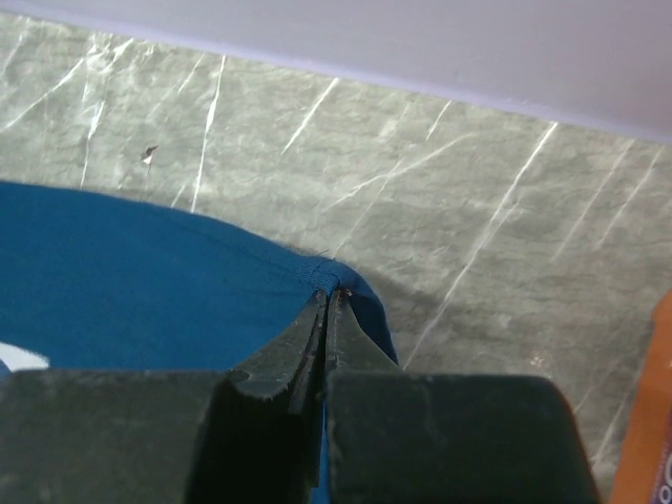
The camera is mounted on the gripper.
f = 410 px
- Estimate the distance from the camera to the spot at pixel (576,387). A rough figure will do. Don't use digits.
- Twenty-four centimetres.
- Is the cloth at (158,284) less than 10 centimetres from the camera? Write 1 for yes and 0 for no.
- 0
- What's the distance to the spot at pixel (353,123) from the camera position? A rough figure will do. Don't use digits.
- Twenty-nine centimetres.
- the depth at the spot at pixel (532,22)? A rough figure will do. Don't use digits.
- Twenty-seven centimetres.
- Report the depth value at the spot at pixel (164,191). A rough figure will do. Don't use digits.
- Thirty-one centimetres.
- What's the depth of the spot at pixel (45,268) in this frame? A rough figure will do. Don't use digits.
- Thirty-one centimetres.
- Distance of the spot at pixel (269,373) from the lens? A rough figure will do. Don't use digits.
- Eight centimetres.
